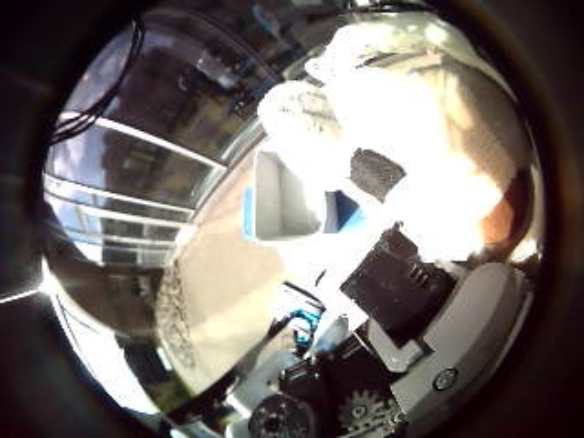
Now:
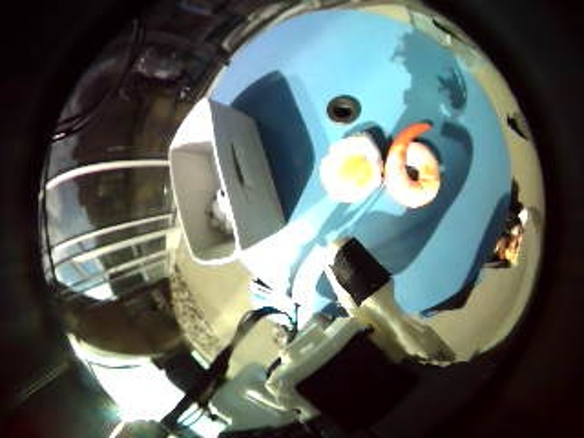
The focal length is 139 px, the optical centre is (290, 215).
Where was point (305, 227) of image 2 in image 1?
[354, 235]
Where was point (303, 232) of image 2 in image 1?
[351, 239]
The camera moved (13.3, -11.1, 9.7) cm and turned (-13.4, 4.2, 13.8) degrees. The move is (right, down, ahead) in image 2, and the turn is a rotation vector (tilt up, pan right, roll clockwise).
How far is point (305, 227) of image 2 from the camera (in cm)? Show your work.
Match in image 1: (354, 235)
Lens distortion: small
Without the rotation = (354, 235) rotated by (13.4, -4.2, -13.8) degrees = (341, 188)
Parallax in y = 188 - 227 = -39 px
Pixels from centre = 188 - 215 = -27 px
Depth = (focal length × move down - pixels from centre × move ahead) / parallax = (139 × (-11.1) - (-27) × 9.7) / (-39) = (-1542.9 - (-261.9)) / (-39) = -1281 / (-39) = 32.8 cm
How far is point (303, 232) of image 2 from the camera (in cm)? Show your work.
Match in image 1: (351, 239)
Lens distortion: small
Without the rotation = (351, 239) rotated by (13.4, -4.2, -13.8) degrees = (339, 193)
Parallax in y = 193 - 232 = -39 px
Pixels from centre = 193 - 215 = -22 px
Depth = (focal length × move down - pixels from centre × move ahead) / parallax = (139 × (-11.1) - (-22) × 9.7) / (-39) = (-1542.9 - (-213.4)) / (-39) = -1329.5 / (-39) = 34.1 cm
